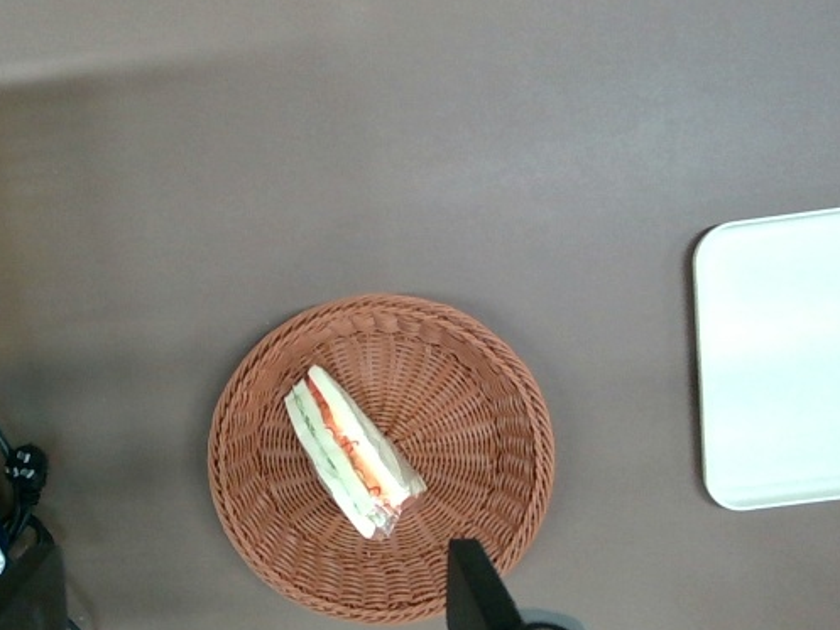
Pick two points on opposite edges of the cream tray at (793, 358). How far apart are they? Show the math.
True span ≈ 26.7 cm
Edges: (782, 216), (796, 504)
Apparent span = √((796 − 782)² + (504 − 216)²) = 288 px
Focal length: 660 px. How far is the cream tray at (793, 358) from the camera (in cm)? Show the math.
Depth = focal length × true span ÷ apparent span = 660 × 26.7 ÷ 288 = 61.2 cm
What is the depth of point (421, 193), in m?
0.573
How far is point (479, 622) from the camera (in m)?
0.119
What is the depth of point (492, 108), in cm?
56.1
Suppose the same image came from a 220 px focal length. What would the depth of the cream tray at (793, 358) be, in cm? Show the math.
Depth = focal length × true span ÷ apparent span = 220 × 26.7 ÷ 288 = 20.4 cm
